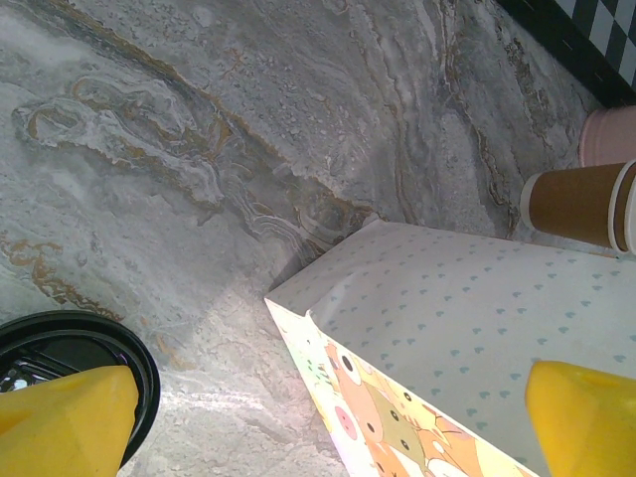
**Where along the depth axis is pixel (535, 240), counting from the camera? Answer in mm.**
451 mm

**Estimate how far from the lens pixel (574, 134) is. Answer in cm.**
46.9 cm

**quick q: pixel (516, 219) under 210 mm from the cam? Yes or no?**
no

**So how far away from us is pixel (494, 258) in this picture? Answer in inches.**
7.7 in

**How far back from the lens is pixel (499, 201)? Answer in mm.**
400 mm

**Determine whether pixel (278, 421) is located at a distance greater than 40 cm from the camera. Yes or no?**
no

